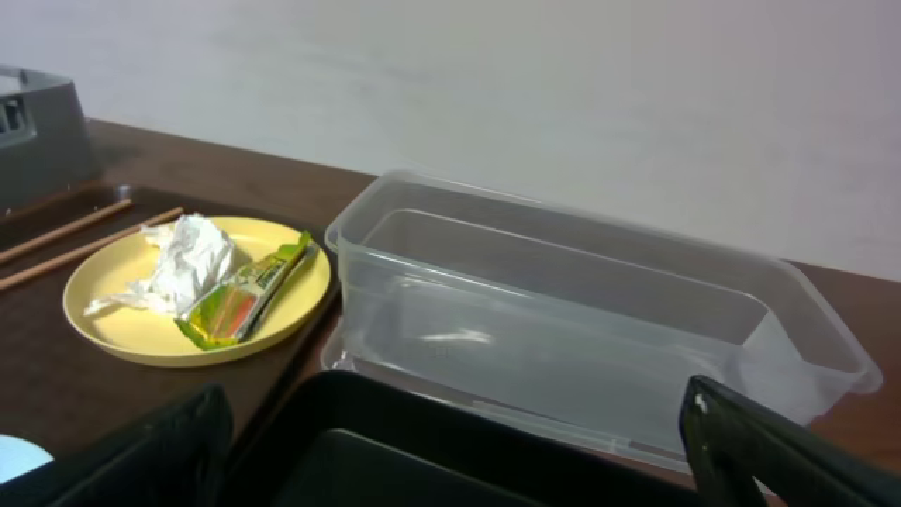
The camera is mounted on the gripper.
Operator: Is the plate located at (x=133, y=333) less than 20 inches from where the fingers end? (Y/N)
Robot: Y
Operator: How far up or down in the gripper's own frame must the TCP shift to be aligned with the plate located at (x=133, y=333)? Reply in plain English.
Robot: The up/down move of the end effector in its own frame that lines it up with the plate located at (x=133, y=333) is 4.4 inches down.
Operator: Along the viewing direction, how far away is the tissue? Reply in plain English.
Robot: Measured from the camera, the tissue is 13.8 inches away.
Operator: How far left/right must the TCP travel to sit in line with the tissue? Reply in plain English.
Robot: Lining my fingers up with the tissue takes a sideways move of 7.7 inches to the left.
